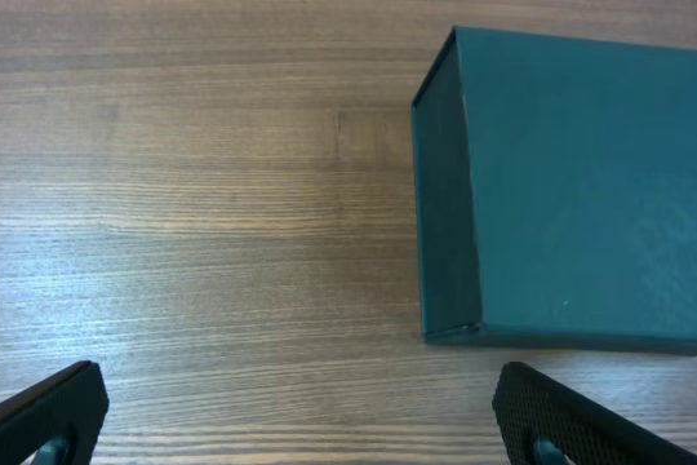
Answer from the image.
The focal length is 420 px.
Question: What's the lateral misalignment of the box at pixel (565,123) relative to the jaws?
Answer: 15cm to the right

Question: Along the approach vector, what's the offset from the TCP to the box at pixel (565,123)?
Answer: 17cm

